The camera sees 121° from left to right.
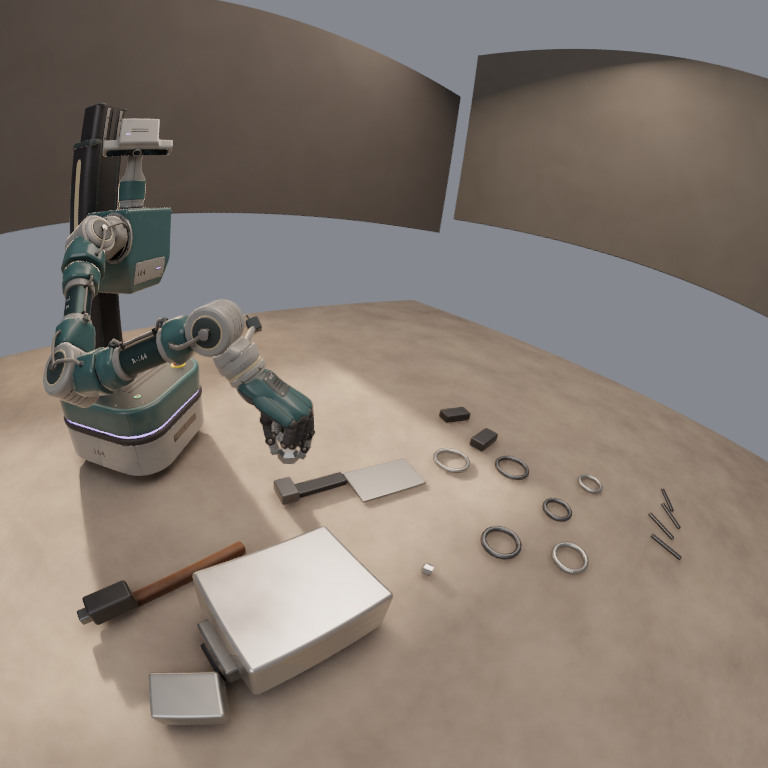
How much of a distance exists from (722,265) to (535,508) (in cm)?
209.9

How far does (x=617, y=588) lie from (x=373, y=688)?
67.6 cm

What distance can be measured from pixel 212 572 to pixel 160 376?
2.098ft

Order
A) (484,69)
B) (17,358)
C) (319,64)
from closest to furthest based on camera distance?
(17,358) → (319,64) → (484,69)

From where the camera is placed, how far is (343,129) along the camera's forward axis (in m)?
2.08

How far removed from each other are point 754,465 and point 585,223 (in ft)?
6.62

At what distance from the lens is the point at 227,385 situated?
1.44 metres

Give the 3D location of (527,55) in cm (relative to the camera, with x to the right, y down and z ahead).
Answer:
(119.7, -274.0, 197.9)

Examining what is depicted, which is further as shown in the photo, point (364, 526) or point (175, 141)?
point (175, 141)

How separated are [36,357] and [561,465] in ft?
8.60

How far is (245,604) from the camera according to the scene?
1.606 ft

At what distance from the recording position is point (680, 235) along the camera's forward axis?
5.517 feet

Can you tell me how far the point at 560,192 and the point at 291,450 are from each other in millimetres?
2706

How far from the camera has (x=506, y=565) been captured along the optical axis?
2.623 ft

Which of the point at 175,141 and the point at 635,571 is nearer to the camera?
the point at 635,571

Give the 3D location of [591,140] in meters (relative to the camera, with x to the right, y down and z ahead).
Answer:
(1.509, -1.771, 1.923)

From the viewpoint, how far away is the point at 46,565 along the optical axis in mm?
508

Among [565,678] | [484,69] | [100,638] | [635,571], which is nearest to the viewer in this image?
[100,638]

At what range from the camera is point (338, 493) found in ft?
3.20

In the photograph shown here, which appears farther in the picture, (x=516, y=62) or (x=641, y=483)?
(x=516, y=62)

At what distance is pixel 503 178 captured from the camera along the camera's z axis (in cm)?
253.9

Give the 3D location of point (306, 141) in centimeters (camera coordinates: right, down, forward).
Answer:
(-50.4, -157.8, 196.5)

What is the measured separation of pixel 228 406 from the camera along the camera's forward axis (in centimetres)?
129.1
